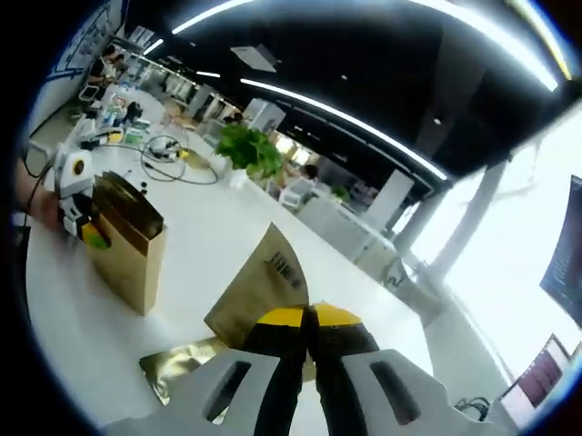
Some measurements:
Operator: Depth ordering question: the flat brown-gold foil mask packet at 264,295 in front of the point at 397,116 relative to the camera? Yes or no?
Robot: yes
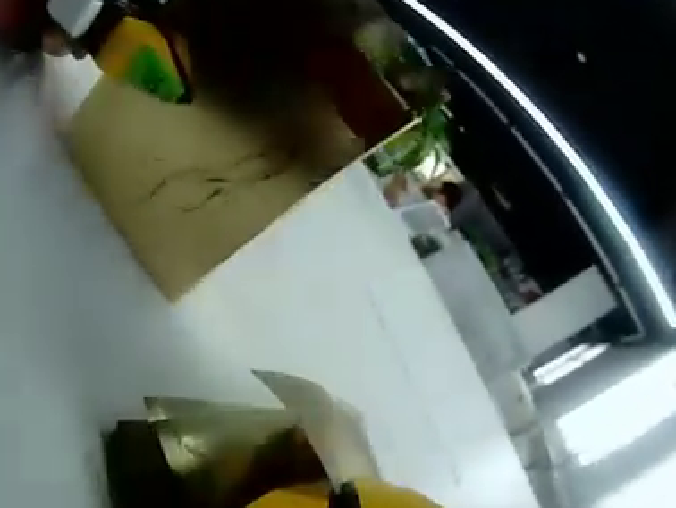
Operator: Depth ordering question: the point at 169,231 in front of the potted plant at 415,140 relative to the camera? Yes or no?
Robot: yes
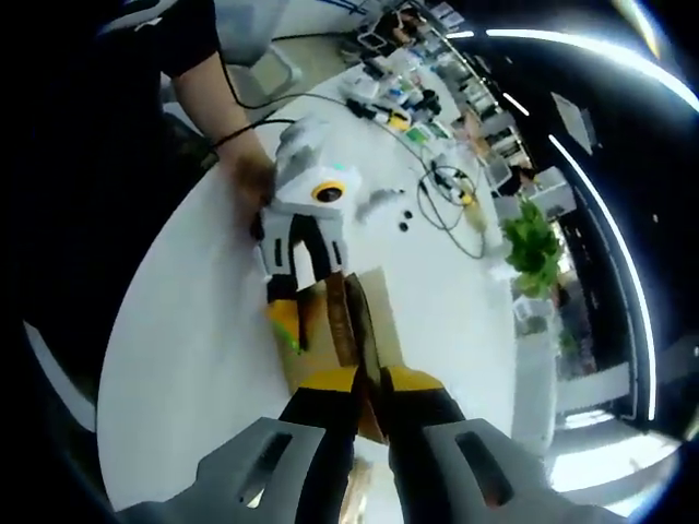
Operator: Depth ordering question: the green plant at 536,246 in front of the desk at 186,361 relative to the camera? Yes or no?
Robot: no
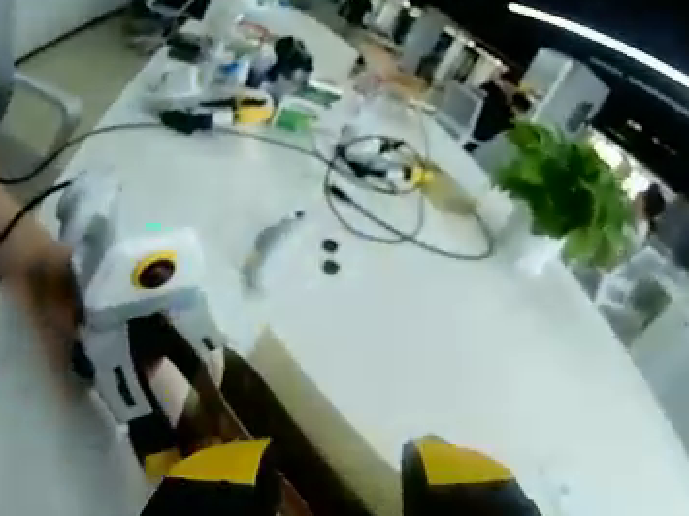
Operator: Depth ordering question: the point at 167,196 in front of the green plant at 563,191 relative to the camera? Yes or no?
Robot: yes
